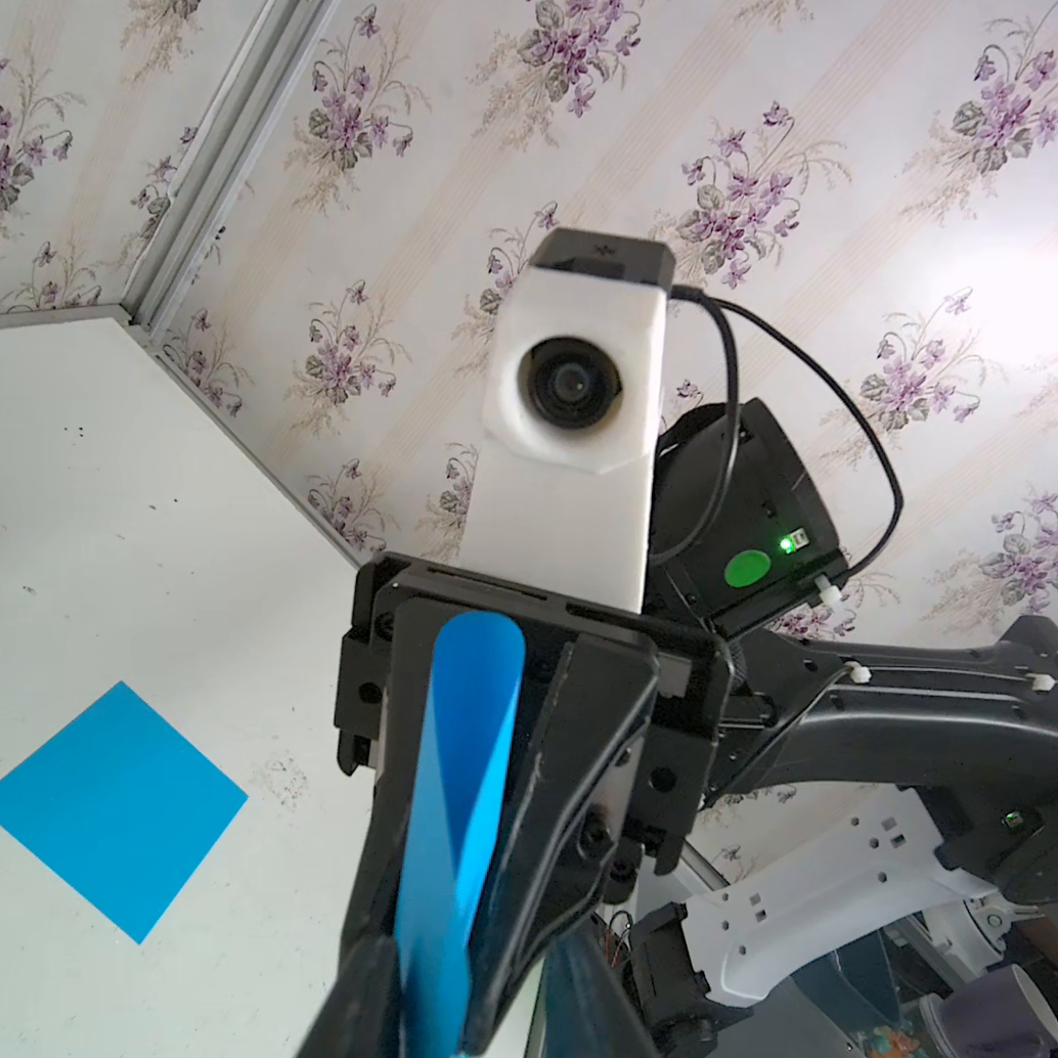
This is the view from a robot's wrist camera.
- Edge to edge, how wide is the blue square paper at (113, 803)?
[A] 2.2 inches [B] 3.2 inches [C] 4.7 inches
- [C] 4.7 inches
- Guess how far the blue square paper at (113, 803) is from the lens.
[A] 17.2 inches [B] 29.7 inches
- [A] 17.2 inches
